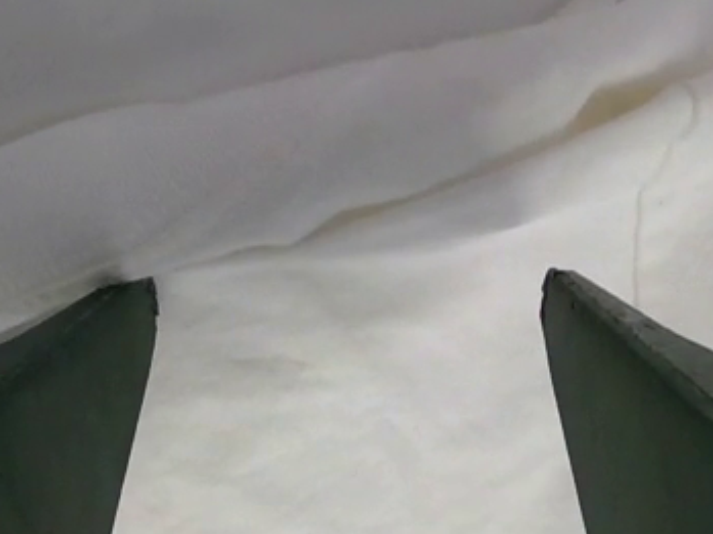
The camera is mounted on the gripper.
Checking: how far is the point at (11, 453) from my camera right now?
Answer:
From the lens, the point at (11, 453) is about 0.090 meters away.
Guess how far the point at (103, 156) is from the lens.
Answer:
The camera's distance to the point at (103, 156) comes out to 0.133 meters.
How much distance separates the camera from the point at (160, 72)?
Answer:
Relative to the camera, the point at (160, 72) sits at a depth of 0.131 meters.
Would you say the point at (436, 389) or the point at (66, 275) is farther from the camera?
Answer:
Comparing the point at (66, 275) and the point at (436, 389), the more distant object is the point at (436, 389).
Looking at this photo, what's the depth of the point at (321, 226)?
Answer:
From the viewpoint of this photo, the point at (321, 226) is 0.152 meters away.
